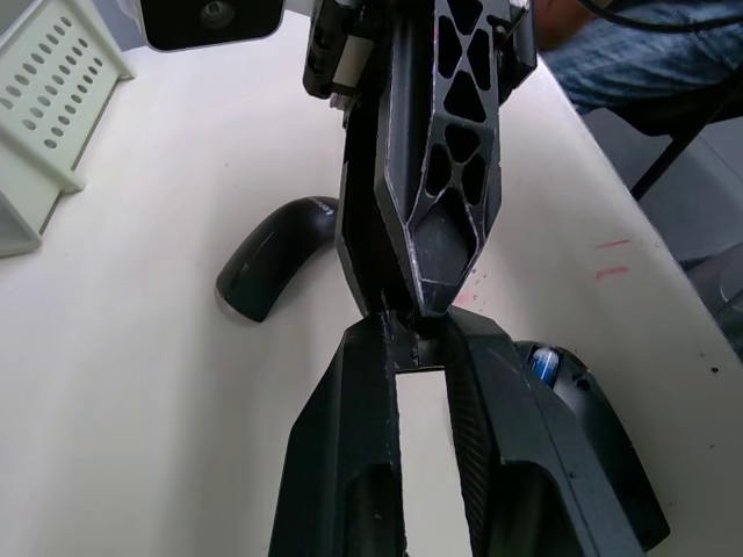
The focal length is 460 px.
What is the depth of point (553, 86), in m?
0.367
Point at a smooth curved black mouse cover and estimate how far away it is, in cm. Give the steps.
Pixel: (274, 261)
Endpoints: (231, 306), (327, 196)
Apparent size = sqrt((327 - 231)^2 + (306 - 196)^2) = 146 px
True size ≈ 9.6 cm
Distance from the camera = focal length * true size / apparent size = 460 * 9.6 / 146 = 30.2 cm
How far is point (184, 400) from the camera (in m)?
0.267
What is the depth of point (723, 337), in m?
0.225
